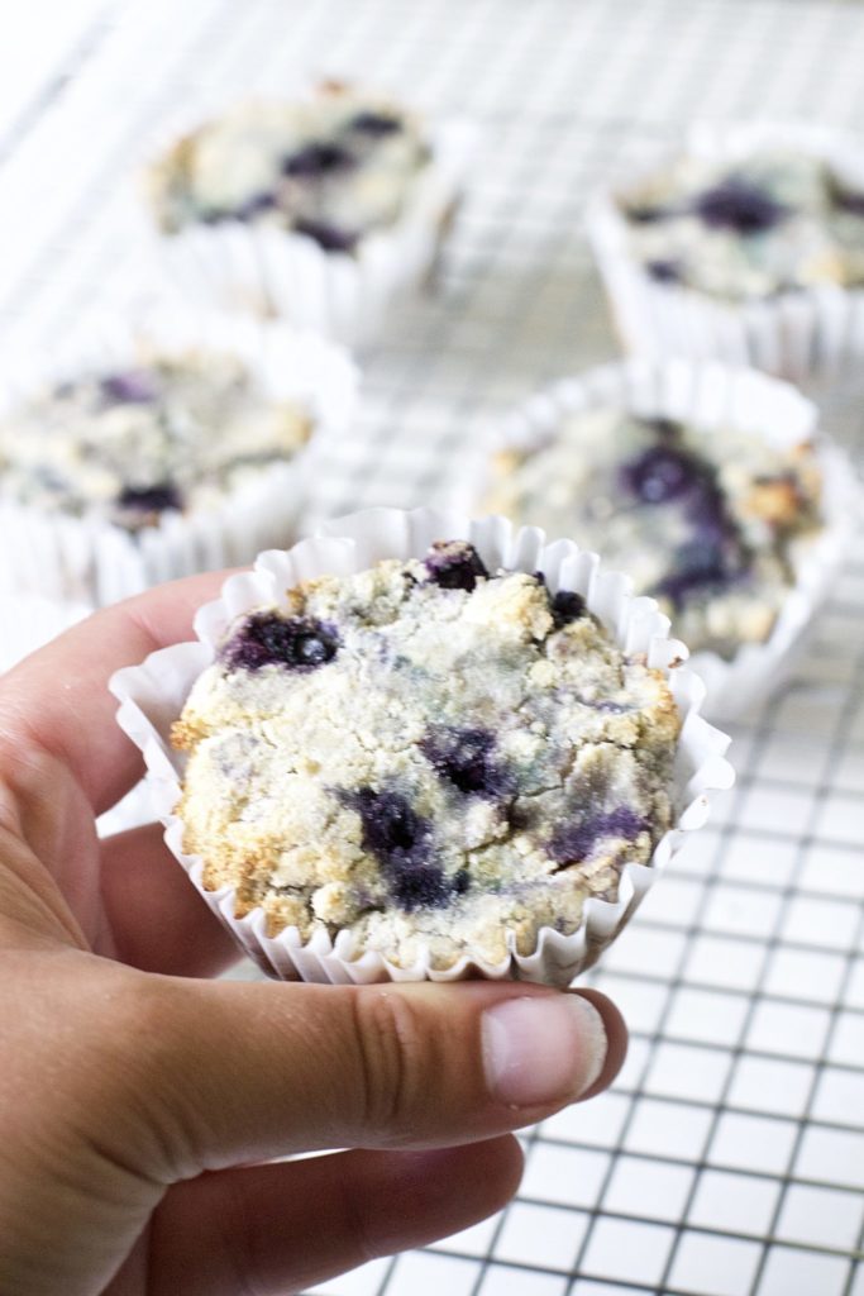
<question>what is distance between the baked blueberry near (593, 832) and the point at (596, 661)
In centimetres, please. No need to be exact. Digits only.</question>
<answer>2</answer>
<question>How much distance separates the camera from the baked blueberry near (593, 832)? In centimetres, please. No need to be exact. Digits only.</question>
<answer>28</answer>
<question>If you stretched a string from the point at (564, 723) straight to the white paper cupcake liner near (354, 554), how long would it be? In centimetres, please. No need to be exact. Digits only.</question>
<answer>4</answer>
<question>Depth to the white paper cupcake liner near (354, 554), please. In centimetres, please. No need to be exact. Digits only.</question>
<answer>31</answer>
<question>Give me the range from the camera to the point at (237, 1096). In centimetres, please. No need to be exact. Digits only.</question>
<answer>26</answer>
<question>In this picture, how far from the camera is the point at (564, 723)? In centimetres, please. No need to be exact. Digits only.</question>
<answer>29</answer>
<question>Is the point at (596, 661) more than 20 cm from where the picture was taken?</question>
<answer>yes</answer>
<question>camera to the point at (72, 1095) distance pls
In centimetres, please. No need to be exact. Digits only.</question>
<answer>26</answer>
